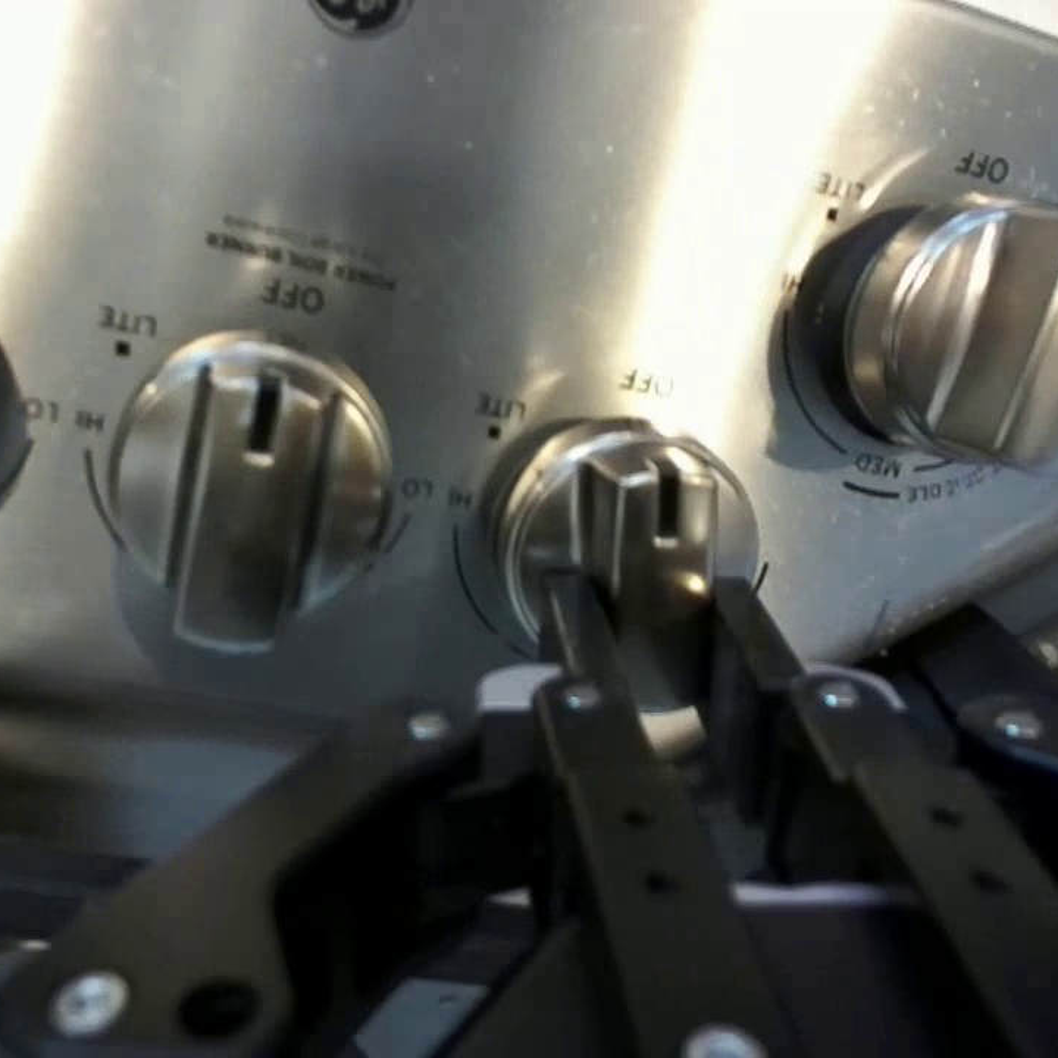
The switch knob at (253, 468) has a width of 0.04 meters.
